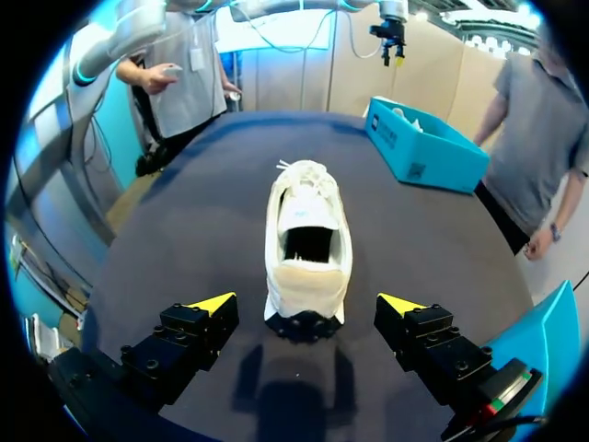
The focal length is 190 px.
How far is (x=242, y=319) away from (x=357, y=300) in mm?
148

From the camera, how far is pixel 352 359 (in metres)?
0.18

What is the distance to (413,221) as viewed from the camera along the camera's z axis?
1.128ft

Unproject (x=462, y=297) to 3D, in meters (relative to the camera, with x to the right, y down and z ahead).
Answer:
(0.259, 0.119, 0.231)

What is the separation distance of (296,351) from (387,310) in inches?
5.87

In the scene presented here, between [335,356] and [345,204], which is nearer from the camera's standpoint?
[335,356]

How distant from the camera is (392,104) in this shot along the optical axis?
23.09 inches

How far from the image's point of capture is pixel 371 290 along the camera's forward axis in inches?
9.68

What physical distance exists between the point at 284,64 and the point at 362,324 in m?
2.11

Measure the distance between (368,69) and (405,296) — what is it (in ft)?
6.79

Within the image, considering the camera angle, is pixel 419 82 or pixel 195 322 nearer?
pixel 195 322

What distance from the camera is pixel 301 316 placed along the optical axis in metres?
0.15

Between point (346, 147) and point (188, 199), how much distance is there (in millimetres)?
450

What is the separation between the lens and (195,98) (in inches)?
22.13

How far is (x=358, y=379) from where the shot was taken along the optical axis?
0.539 feet

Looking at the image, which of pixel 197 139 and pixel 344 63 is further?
pixel 344 63

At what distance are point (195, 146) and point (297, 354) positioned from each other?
2.108 feet

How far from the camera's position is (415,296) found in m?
0.24

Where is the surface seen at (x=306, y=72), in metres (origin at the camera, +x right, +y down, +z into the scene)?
(-0.016, -1.523, 1.473)

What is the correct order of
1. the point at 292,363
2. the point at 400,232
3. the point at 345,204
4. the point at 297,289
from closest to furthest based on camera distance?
the point at 297,289 → the point at 292,363 → the point at 400,232 → the point at 345,204

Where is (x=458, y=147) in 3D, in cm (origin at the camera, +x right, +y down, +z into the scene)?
(37.5, -19.5, 34.3)

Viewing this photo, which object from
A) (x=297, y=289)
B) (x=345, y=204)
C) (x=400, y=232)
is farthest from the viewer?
(x=345, y=204)

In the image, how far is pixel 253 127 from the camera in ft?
2.07
